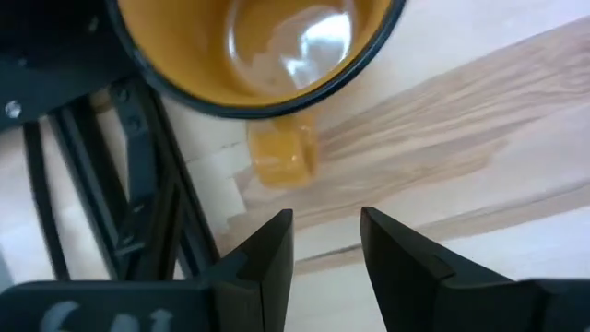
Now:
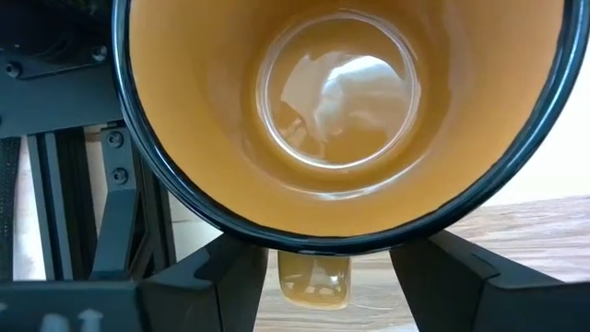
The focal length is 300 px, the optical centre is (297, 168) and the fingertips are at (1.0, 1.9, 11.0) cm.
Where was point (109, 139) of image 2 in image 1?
[117, 95]
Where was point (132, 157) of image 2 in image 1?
[140, 105]
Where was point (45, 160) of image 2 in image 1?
[68, 132]
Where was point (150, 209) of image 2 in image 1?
[165, 148]
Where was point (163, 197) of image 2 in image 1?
[173, 141]
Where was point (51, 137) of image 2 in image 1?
[67, 112]
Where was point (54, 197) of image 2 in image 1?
[84, 164]
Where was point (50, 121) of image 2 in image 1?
[61, 94]
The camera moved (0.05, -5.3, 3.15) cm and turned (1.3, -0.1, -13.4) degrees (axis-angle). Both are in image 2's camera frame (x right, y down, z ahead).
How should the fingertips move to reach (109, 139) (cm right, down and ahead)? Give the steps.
In image 1: (117, 95)
Lens distortion: small
Without the rotation = (117, 95) rotated by (-1.3, 0.1, 13.4) degrees = (140, 63)
Disparity in y = 63 - 139 = -76 px
Pixels from centre = 63 - 168 = -105 px
Depth = (focal length × move down - pixels from centre × move ahead) / disparity = (300 × (-5.3) - (-105) × 3.15) / (-76) = (-1590 - (-330.75)) / (-76) = -1259.25 / (-76) = 16.6 cm
Right of the camera ≈ -10.6 cm
Down from the camera ≈ -1.6 cm
Offset = (right, down, depth) - fingertips = (-10.6, -1.6, 16.6) - (1.0, 1.9, 11.0) = (-11.6, -3.5, 5.6) cm
Between the fingers? no
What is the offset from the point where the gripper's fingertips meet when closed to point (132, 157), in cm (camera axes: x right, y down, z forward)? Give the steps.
In image 1: (140, 105)
Lens distortion: small
Without the rotation = (140, 105) rotated by (-1.3, 0.1, 13.4) degrees = (160, 78)
Disparity in y = 78 - 157 = -79 px
Pixels from centre = 78 - 168 = -90 px
Depth = (focal length × move down - pixels from centre × move ahead) / disparity = (300 × (-5.3) - (-90) × 3.15) / (-79) = (-1590 - (-283.5)) / (-79) = -1306.5 / (-79) = 16.5 cm
Right of the camera ≈ -9.2 cm
Down from the camera ≈ -0.7 cm
Offset = (right, down, depth) - fingertips = (-9.2, -0.7, 16.5) - (1.0, 1.9, 11.0) = (-10.2, -2.6, 5.5) cm
Between the fingers? no
